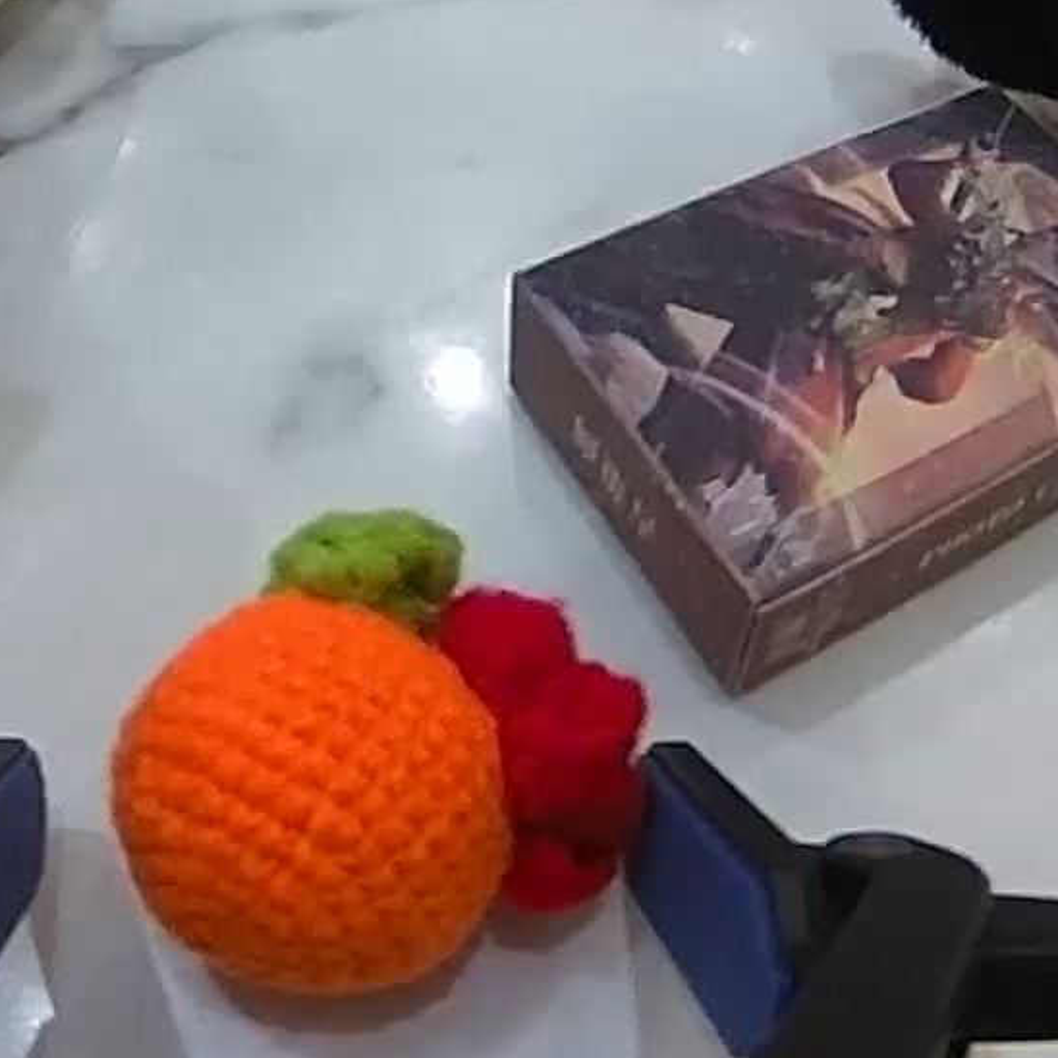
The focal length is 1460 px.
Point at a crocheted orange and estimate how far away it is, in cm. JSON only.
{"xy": [315, 823], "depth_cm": 11.7}
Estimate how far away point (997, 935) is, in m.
0.087
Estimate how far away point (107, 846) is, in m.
0.168
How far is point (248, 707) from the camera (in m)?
0.122
